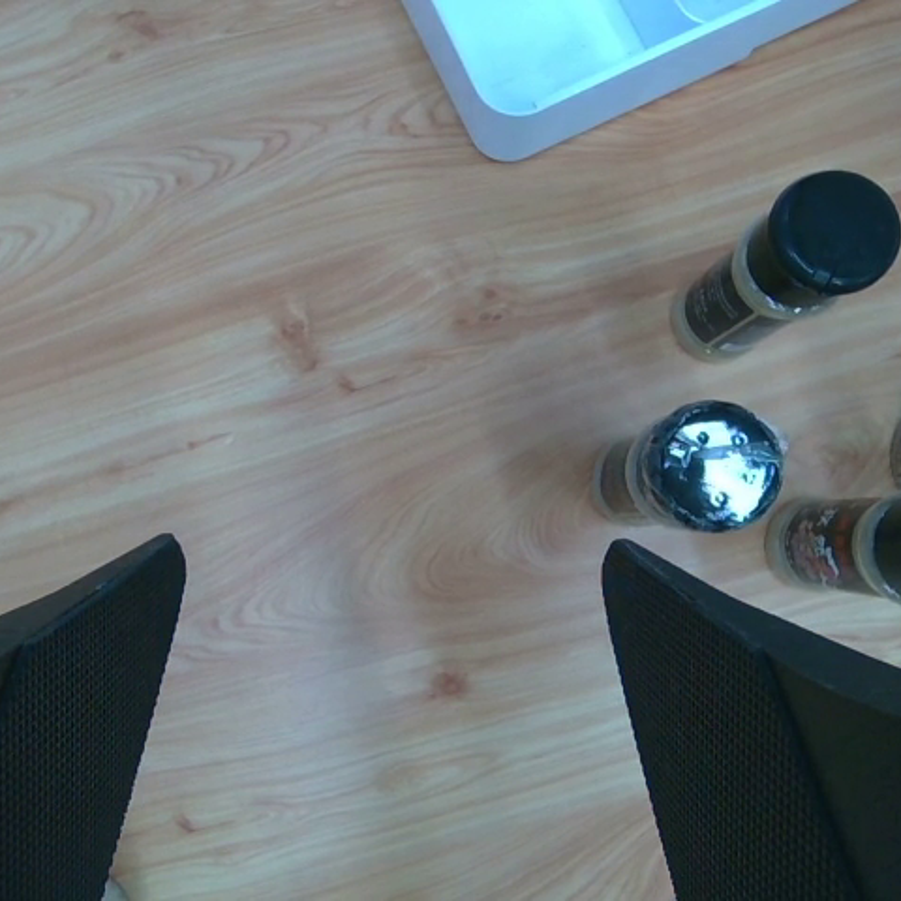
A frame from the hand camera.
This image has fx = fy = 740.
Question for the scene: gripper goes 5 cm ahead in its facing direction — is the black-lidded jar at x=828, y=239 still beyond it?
Yes

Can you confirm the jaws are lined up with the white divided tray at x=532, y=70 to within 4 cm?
No

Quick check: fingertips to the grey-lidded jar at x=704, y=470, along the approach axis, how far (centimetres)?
6.0

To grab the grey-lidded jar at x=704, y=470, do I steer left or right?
right

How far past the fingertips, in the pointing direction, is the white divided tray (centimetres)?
28.3

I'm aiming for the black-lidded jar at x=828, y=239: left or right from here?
right

